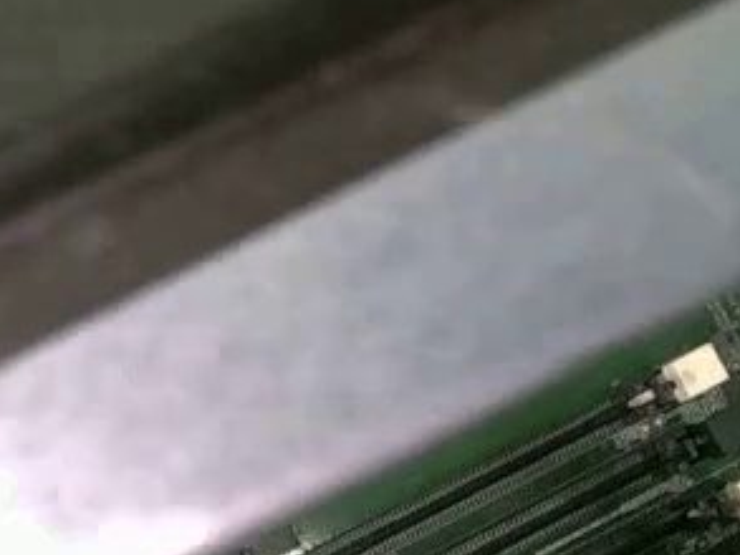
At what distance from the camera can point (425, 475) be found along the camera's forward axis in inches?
6.81

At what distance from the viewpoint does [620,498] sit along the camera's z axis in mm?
165

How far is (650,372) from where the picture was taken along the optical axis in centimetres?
16.8

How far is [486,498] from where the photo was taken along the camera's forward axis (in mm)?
170

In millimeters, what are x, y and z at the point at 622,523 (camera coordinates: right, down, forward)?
(42, 41, 165)

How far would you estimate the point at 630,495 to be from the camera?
0.541 ft

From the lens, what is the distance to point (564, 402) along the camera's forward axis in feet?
0.558

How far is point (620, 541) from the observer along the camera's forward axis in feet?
0.540

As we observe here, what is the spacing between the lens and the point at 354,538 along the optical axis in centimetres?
17.4

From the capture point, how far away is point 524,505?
6.64 inches
